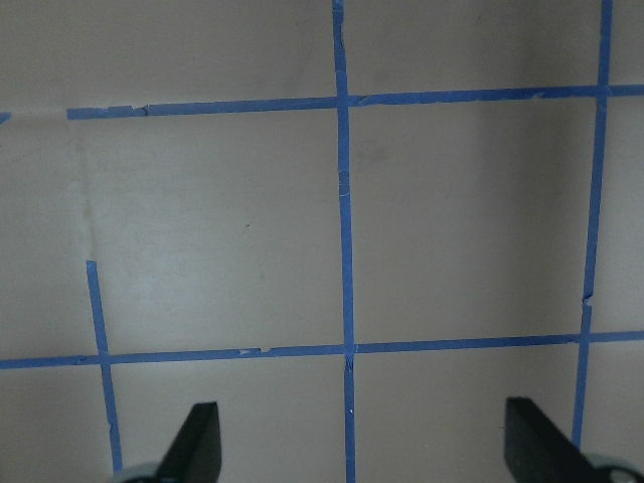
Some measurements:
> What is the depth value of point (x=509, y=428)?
Somewhere near 142mm.
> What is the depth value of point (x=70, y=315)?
Somewhere near 457mm.
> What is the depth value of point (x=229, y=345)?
Somewhere near 465mm.
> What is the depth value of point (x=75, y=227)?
Somewhere near 440mm.
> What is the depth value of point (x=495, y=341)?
Somewhere near 468mm.
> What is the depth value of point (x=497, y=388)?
Somewhere near 478mm.
